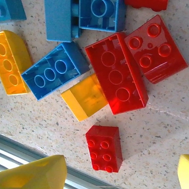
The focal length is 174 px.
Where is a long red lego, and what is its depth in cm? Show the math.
Location: (116, 73)
Edge pixels: (103, 39), (134, 109)
Apparent size = √((134 − 103)² + (109 − 39)²) = 77 px
True size ≈ 6.3 cm
Distance = focal length × true size / apparent size = 174 × 6.3 / 77 = 14.2 cm
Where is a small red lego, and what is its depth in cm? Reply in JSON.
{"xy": [104, 148], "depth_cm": 17.7}
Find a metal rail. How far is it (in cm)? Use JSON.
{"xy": [3, 155], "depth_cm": 29.2}
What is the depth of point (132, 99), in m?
0.147
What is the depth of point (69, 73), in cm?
16.4
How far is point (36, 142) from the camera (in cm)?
24.6
